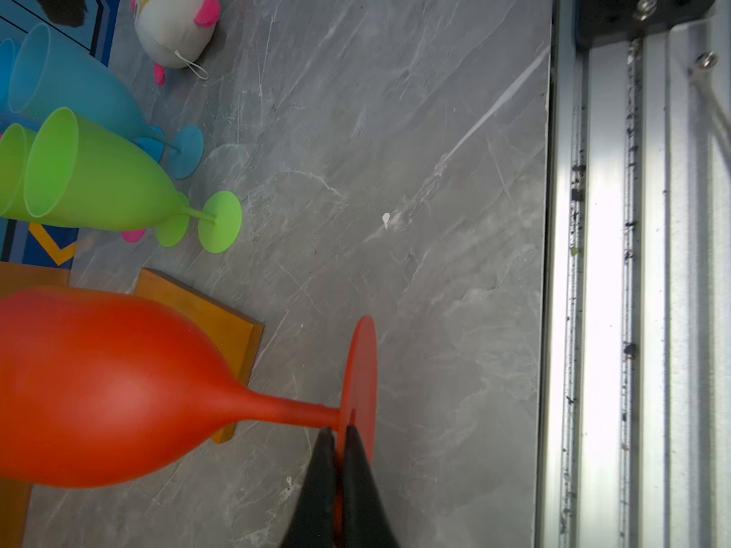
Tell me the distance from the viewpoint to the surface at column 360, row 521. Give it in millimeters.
62 mm.

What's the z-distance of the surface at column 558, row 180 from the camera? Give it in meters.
0.239 m.

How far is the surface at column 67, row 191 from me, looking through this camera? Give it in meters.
0.202 m.

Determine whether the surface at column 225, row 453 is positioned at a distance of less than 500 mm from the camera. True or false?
True.

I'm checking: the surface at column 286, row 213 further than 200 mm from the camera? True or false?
True.

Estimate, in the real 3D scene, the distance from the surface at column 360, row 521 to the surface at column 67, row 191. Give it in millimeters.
274 mm.

